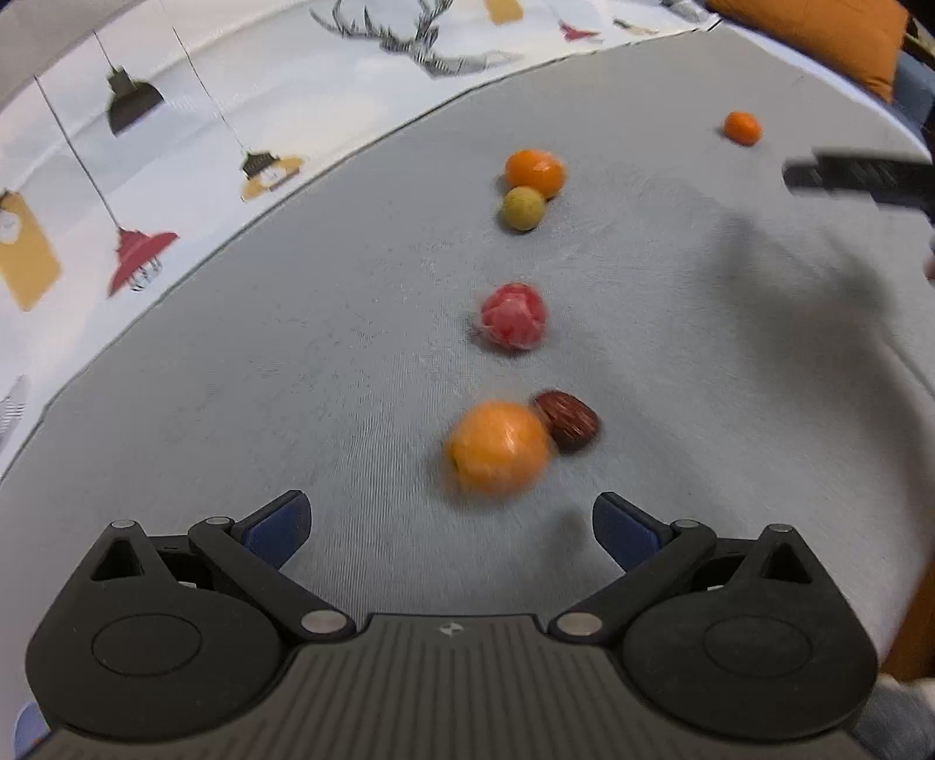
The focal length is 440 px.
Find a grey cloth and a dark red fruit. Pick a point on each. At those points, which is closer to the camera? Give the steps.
Grey cloth: at (672, 327), depth ≈ 19.1 cm
Dark red fruit: at (568, 420), depth ≈ 16.3 cm
Comparison: 16.3 < 19.1
Closer: dark red fruit
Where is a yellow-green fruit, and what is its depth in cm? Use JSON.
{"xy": [522, 207], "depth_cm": 23.6}
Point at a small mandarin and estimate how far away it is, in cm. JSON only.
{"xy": [743, 128], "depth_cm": 27.8}
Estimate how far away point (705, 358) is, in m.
0.18
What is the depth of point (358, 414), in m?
0.19
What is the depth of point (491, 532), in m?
0.16
